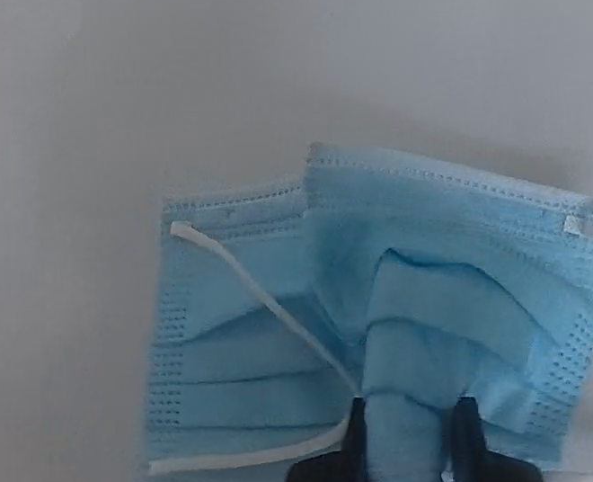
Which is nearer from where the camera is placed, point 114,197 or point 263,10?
point 114,197

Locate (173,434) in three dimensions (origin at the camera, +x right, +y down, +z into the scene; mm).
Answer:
(-36, 53, 146)

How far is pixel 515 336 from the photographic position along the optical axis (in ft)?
0.391

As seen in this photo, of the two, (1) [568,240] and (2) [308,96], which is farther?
(2) [308,96]

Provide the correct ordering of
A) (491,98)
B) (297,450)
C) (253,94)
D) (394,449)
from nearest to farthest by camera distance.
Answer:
(394,449), (297,450), (491,98), (253,94)

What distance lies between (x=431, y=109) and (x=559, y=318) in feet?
0.293

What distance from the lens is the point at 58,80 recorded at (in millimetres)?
249

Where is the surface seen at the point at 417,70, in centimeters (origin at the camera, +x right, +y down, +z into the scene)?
(4.2, -6.3, 19.3)

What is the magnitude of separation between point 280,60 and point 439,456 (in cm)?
16.3

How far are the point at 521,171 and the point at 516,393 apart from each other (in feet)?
0.248

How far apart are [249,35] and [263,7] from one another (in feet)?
0.066

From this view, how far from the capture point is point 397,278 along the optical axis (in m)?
0.125

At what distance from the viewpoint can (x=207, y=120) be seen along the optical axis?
20.5 centimetres

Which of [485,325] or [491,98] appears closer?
[485,325]

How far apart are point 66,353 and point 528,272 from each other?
14.3 centimetres

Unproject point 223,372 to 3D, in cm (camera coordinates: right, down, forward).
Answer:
(-2.1, 3.6, 15.1)

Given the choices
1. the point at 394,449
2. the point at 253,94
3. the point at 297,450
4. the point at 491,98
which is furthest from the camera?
the point at 253,94

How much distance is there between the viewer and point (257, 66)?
0.215 m

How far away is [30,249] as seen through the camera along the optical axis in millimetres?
196

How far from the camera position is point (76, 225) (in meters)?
0.196

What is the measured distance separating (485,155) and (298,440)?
0.104m

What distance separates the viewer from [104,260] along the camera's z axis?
0.603 feet

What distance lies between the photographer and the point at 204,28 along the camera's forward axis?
238 millimetres
